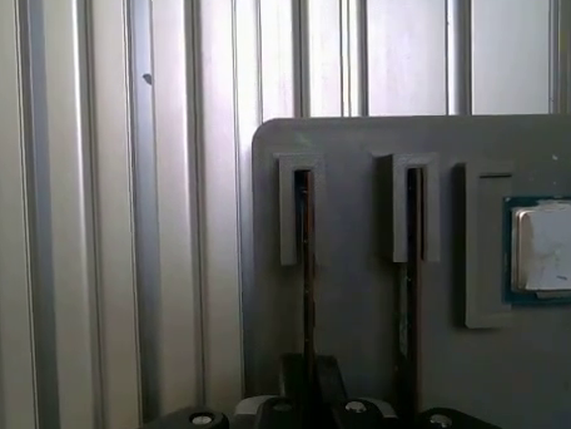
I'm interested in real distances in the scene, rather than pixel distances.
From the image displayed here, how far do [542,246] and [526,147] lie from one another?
1.43 inches

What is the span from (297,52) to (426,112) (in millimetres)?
53

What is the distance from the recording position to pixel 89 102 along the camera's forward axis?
181 millimetres

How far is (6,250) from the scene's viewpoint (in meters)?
0.182

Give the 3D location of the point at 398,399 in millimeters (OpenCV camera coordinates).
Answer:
(42, 68, 182)

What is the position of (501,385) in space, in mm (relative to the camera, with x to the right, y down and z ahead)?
(80, 64, 184)

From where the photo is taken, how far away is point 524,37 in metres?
0.186

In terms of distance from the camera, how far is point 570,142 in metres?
0.181

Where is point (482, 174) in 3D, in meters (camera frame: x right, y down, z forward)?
(0.068, -0.013, 0.171)

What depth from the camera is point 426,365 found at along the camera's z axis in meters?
0.182

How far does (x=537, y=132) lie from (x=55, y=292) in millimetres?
187

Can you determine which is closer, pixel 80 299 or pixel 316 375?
pixel 316 375

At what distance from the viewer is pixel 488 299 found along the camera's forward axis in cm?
17.4

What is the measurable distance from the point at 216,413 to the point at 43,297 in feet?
0.349

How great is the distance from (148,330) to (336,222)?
0.081m

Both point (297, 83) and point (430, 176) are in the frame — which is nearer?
point (430, 176)

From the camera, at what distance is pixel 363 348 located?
181 mm

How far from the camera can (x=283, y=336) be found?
7.09 inches

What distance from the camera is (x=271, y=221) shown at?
0.585ft

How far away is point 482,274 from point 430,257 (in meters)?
0.022

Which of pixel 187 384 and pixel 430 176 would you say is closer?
pixel 430 176
